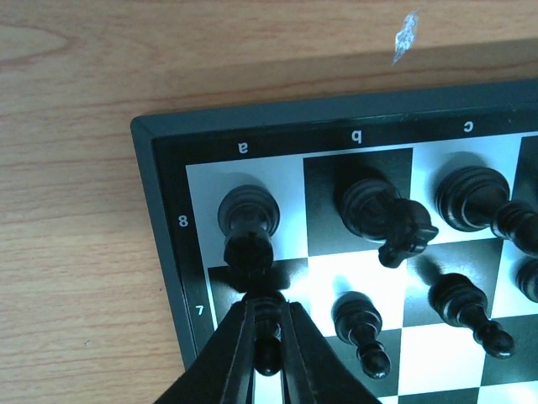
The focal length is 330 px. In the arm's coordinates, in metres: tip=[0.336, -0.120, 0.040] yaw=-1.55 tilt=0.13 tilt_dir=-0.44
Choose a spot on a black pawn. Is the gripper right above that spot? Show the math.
Black pawn: pixel (357, 320)
Spot straight below the gripper: (268, 322)
Offset right in the image ≈ 0.029 m
Offset up in the image ≈ -0.006 m
Image right, in the arm's axes = (cos(yaw), sin(yaw)) = (cos(-1.55), sin(-1.55)) = (0.021, -1.000)
Image up, in the arm's axes = (-sin(yaw), cos(yaw)) = (1.000, 0.021)
Move = offset right × image right + offset up × image up = 0.029 × (0.021, -1.000) + (-0.006) × (1.000, 0.021) = (-0.005, -0.029) m
Target = tip + move = (0.336, -0.120) + (-0.005, -0.029) = (0.331, -0.149) m
Distance to move = √((-0.005)² + (-0.029)²) = 0.029 m
Lined up (within 0.02 m)? 0.029 ≥ 0.02, so no
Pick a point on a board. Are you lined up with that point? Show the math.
Board: pixel (296, 149)
Spot straight below the gripper: (268, 322)
Offset right in the image ≈ 0.009 m
Offset up in the image ≈ 0.048 m
Image right, in the arm's axes = (cos(yaw), sin(yaw)) = (cos(-1.55), sin(-1.55)) = (0.021, -1.000)
Image up, in the arm's axes = (-sin(yaw), cos(yaw)) = (1.000, 0.021)
Move = offset right × image right + offset up × image up = 0.009 × (0.021, -1.000) + 0.048 × (1.000, 0.021) = (0.048, -0.008) m
Target = tip + move = (0.336, -0.120) + (0.048, -0.008) = (0.384, -0.128) m
Distance to move = √(0.048² + (-0.008)²) = 0.049 m
Lined up (within 0.02 m)? 0.049 ≥ 0.02, so no
